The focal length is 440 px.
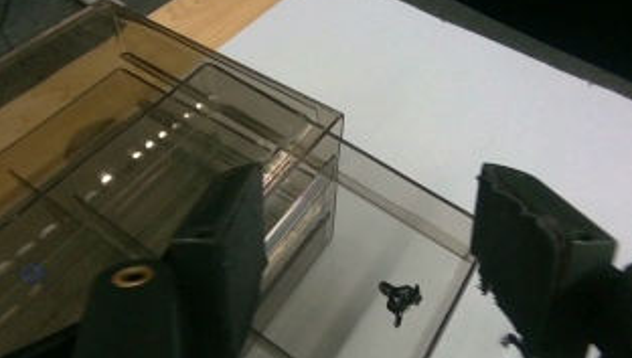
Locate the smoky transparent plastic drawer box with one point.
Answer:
(104, 172)

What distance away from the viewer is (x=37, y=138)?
21.2 cm

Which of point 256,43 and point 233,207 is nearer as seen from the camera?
point 233,207

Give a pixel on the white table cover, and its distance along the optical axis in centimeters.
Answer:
(509,92), 32.7 centimeters

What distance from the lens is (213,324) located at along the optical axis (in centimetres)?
7.6

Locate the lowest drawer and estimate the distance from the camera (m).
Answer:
(408, 243), 0.183 m

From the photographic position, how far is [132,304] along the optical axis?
0.063 metres

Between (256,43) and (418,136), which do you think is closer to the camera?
(418,136)

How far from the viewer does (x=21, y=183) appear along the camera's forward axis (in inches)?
8.26

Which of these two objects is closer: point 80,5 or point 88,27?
point 88,27

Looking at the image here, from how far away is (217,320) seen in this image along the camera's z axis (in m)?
0.076

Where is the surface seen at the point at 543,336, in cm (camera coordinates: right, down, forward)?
(4.1, 2.9, 7.7)

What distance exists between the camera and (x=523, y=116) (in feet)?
1.029

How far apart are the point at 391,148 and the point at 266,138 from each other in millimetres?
122

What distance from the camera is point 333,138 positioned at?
165 millimetres

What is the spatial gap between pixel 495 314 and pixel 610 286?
6.94 inches

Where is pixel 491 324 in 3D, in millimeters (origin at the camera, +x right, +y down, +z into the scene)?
(93, 78, 229)

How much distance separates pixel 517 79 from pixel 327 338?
0.843 ft

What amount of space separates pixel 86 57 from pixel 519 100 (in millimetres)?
283

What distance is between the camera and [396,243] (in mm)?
186
